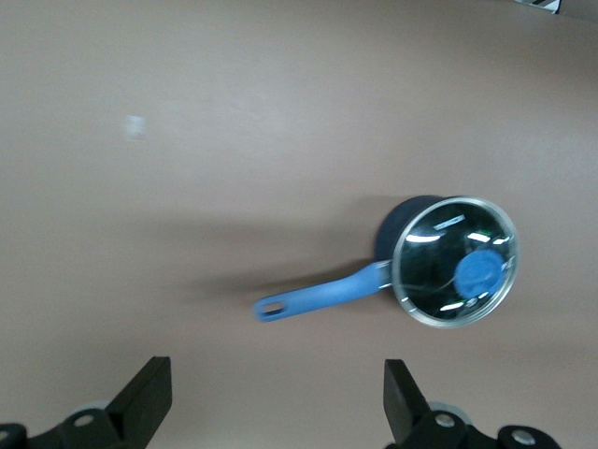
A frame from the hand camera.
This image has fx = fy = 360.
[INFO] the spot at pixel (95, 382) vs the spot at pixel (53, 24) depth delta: 8.1 cm.
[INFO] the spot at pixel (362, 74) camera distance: 48.4 cm.
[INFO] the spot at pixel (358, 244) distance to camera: 52.6 cm.
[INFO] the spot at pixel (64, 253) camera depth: 46.5 cm.
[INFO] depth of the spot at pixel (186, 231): 48.5 cm.
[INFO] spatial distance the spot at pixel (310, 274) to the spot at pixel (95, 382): 33.5 cm.
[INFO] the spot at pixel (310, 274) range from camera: 52.3 cm.
